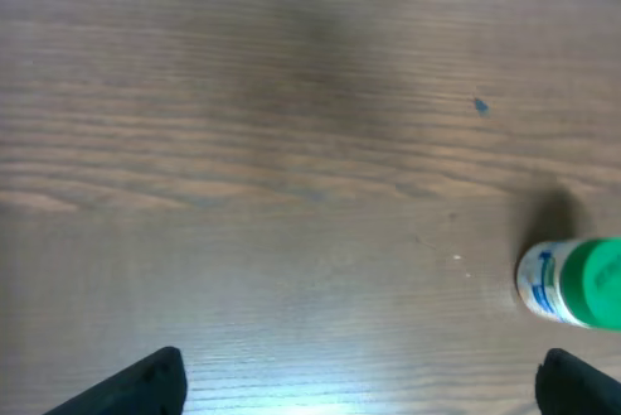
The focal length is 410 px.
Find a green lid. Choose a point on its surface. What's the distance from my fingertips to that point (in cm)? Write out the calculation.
Where the fingertips would meet: at (354, 372), depth ≈ 9.5 cm
Green lid: at (611, 281), depth ≈ 28.0 cm
Ahead = object depth − fingertip depth = 28.0 − 9.5 = 18.5 cm
Right of the fingertips ≈ 17.5 cm
Down from the fingertips ≈ 0.4 cm
Straight-line distance = √(ahead² + right² + down²) = √(18.5² + 17.5² + 0.4²) = 25.5 cm
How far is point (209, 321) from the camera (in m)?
0.305
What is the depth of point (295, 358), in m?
0.315
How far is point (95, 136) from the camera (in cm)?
30.1
